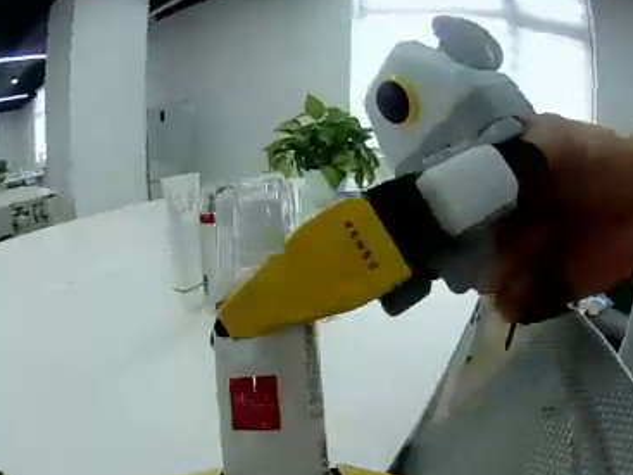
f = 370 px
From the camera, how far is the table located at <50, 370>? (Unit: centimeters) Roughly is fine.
It's about 31 centimeters away.
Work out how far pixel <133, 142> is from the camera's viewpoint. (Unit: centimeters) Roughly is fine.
About 275 centimeters from the camera.
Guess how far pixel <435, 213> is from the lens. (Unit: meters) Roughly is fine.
0.10 meters from the camera.
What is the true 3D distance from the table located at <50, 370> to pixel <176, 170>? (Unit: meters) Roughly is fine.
Best guess: 3.45 meters.
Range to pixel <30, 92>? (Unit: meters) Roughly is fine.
It's roughly 4.23 meters from the lens.
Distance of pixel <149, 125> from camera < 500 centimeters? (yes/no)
Yes
